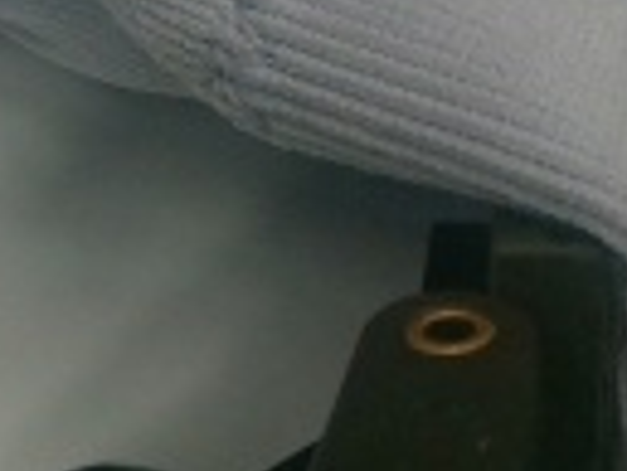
larger camera distance the surface at (605, 449) or the surface at (323, 322)	surface at (323, 322)
deeper object, the surface at (493, 463) vs the surface at (289, 420)	surface at (289, 420)
the surface at (128, 75) to the surface at (605, 449) dist (cm)	7.2
camera depth of the surface at (31, 444) (cm)	12.9
